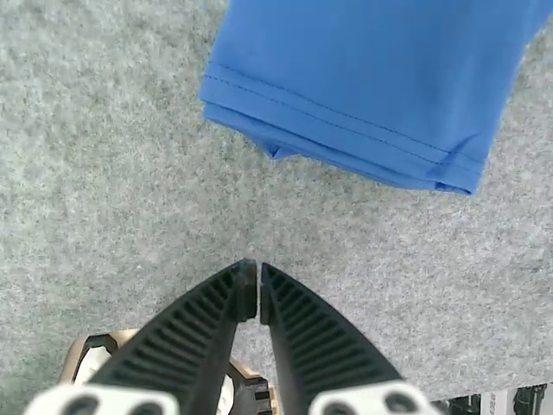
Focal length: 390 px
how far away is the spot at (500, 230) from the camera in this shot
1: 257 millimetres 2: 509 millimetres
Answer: 1
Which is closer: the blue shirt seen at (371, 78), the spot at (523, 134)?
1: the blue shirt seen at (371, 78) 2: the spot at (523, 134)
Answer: 1
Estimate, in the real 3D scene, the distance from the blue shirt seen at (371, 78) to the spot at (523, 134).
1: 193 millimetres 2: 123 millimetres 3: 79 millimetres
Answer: 2
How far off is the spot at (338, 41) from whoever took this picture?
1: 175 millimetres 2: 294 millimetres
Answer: 1
